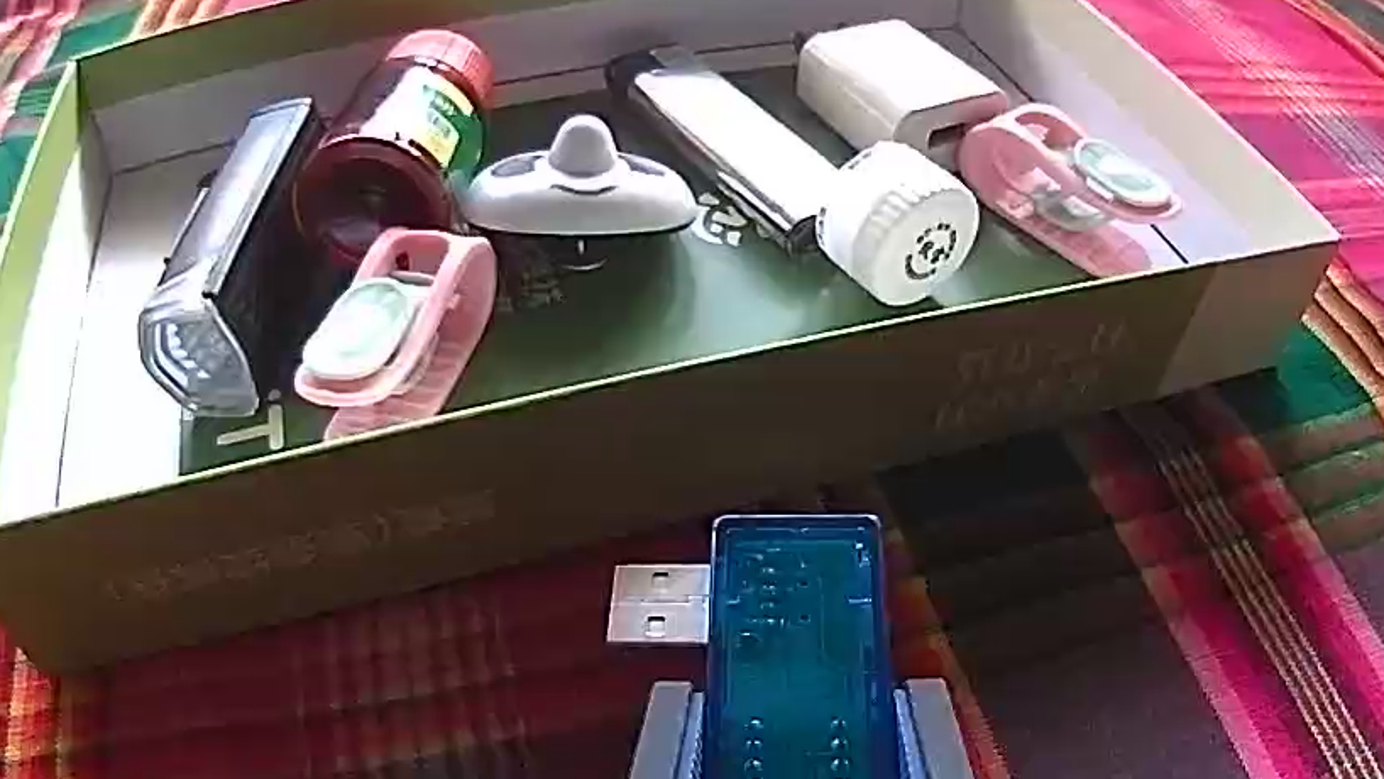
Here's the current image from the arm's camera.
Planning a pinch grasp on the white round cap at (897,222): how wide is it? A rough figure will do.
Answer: 3 cm
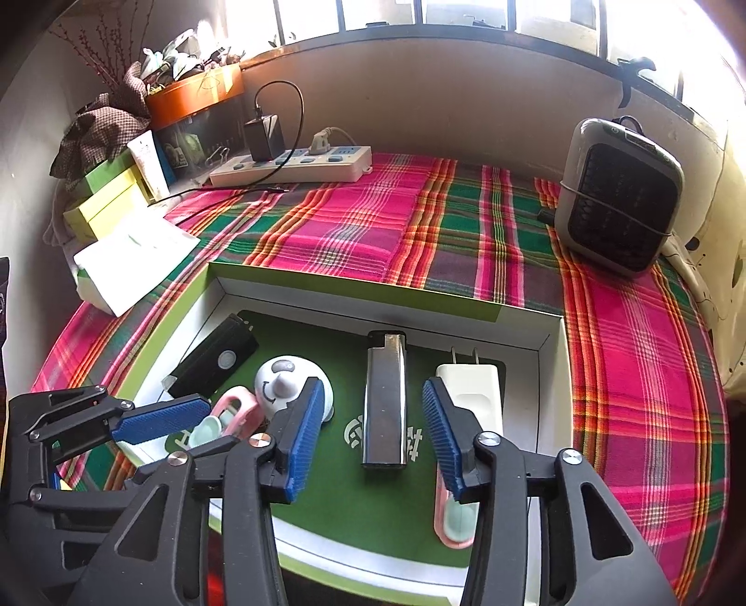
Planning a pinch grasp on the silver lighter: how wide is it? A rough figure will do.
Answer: 2 cm
